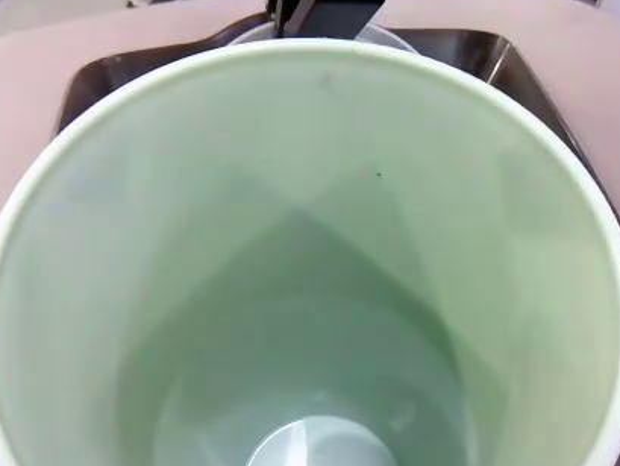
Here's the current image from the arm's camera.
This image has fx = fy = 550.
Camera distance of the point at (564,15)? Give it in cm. 42.8
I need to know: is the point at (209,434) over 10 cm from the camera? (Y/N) Y
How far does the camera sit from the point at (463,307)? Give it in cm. 13.8
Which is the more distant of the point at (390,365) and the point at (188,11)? point at (188,11)
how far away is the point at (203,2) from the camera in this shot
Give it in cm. 42.1
